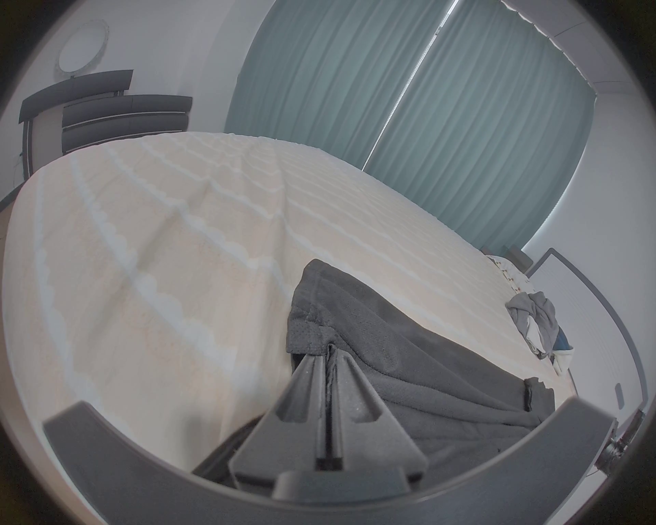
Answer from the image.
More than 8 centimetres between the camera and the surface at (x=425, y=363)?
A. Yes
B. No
A. Yes
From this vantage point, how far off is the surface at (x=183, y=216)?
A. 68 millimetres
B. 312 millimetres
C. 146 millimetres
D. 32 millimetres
C. 146 millimetres
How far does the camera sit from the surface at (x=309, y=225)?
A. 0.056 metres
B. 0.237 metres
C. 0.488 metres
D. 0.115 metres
B. 0.237 metres
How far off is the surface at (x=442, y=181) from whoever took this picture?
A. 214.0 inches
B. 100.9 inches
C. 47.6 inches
C. 47.6 inches
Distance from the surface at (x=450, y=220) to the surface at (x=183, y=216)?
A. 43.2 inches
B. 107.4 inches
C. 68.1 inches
C. 68.1 inches
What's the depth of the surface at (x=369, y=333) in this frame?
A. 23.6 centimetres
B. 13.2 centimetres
B. 13.2 centimetres
